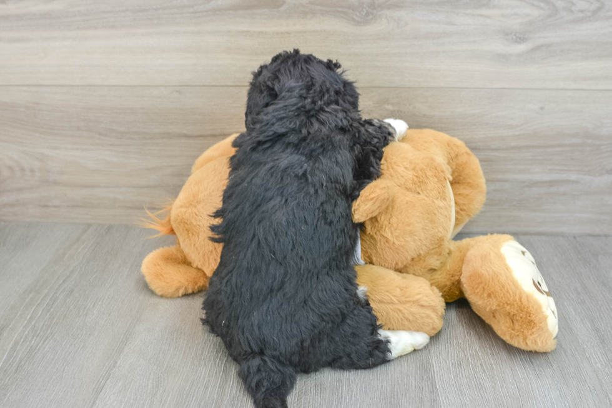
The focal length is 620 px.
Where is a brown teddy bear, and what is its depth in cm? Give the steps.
Pixel: (388, 242)
Edge pixels: (154, 217), (535, 267)
Apparent size = sqrt((535 - 154)^2 + (267 - 217)^2) = 384 px
Physical size: about 42.0 cm
Depth = focal length * physical size / apparent size = 620 * 42.0 / 384 = 67.8 cm
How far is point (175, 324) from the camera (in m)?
0.73
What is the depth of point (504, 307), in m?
0.66
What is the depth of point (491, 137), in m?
0.83
